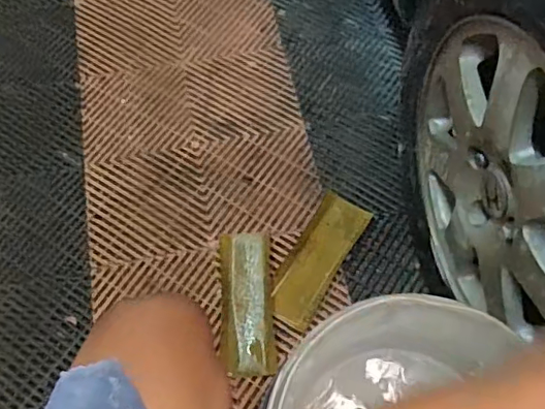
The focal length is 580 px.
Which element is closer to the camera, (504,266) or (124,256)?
(504,266)

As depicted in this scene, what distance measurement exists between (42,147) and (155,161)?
0.213m

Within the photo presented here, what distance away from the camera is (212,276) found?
3.111ft

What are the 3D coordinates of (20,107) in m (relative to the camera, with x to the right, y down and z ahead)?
(-0.484, -0.185, 1.110)

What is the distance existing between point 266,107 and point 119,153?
288mm

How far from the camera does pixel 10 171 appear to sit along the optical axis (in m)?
1.050

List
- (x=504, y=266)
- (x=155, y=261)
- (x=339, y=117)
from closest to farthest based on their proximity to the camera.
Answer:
1. (x=504, y=266)
2. (x=155, y=261)
3. (x=339, y=117)

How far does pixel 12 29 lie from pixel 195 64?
38.4cm

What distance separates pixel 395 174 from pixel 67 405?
0.680m

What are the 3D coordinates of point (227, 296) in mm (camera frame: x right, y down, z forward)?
(-72, 148, 926)

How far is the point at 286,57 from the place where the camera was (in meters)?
1.153

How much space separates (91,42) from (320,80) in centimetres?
47.2

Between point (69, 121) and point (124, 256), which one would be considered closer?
point (124, 256)

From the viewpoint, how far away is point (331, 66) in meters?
1.135

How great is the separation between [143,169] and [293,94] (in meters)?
0.317

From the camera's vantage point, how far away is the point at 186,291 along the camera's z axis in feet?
3.074

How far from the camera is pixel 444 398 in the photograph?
306mm

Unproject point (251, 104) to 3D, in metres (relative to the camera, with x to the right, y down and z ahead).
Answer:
(-0.040, -0.190, 1.106)

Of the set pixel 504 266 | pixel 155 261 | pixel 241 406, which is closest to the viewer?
pixel 504 266

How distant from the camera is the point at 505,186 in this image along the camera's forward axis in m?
0.673

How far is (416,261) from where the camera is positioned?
95.5 cm

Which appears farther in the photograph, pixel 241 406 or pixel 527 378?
pixel 241 406

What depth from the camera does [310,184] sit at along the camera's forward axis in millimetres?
1022
